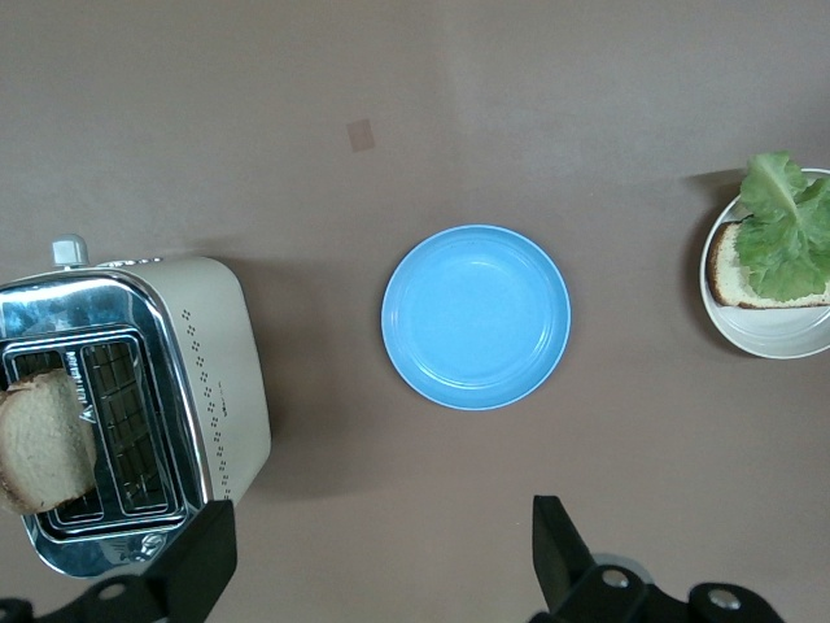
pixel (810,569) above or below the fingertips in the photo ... Below
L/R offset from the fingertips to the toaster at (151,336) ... 18.9 centimeters to the left
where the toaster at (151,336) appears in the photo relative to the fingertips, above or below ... Above
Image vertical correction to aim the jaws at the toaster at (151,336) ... Up
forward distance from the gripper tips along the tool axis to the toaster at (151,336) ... 20.9 centimeters
